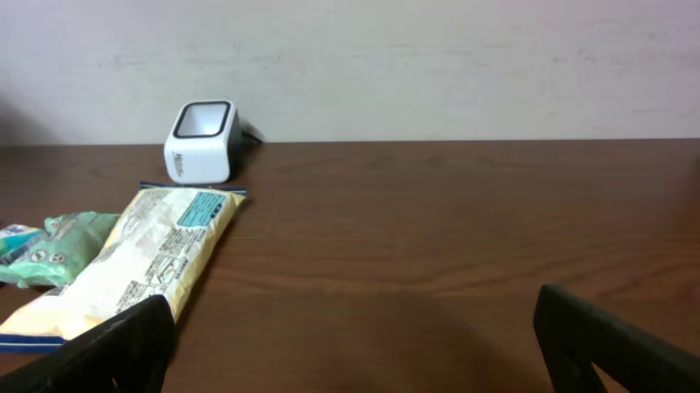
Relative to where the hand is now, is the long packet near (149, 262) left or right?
left
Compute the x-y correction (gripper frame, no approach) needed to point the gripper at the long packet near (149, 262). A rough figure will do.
18cm to the left, then 12cm down
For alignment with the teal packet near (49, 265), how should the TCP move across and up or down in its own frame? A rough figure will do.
27cm to the left, then 12cm down
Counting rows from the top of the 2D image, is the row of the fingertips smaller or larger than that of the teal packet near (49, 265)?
larger
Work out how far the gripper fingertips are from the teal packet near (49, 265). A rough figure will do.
~35cm
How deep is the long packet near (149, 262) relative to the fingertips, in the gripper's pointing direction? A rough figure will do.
~19cm
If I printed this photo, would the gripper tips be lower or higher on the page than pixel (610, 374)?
higher
